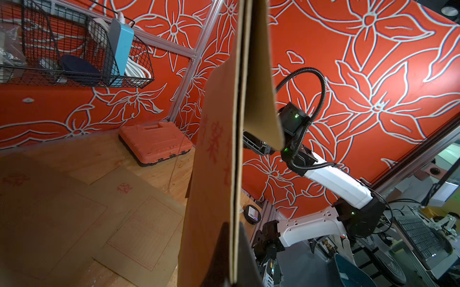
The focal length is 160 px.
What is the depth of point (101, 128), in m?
0.667
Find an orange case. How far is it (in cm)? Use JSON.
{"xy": [154, 141], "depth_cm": 68.7}
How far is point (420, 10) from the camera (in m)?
0.521
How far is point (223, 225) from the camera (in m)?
0.072
